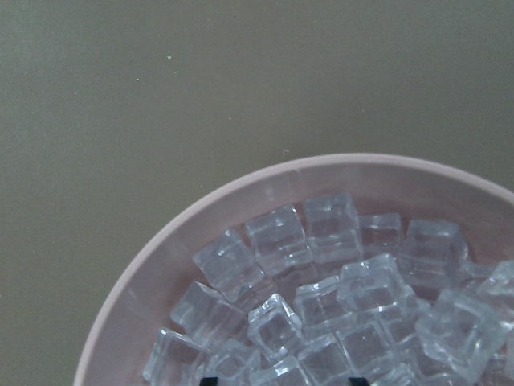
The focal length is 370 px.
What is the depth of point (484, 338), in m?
0.144
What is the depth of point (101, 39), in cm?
24.6
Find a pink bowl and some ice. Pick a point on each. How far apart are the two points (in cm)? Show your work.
Pink bowl: pixel (409, 186), depth ≈ 14.1 cm
Ice: pixel (211, 321), depth ≈ 16.8 cm
Difference in the image plane ≈ 9.8 cm
Depth difference = 16.8 - 14.1 = 2.7 cm
Distance = √(difference in the image plane² + depth difference²) = √(9.8² + 2.7²) = 10.2 cm
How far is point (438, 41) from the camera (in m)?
0.222
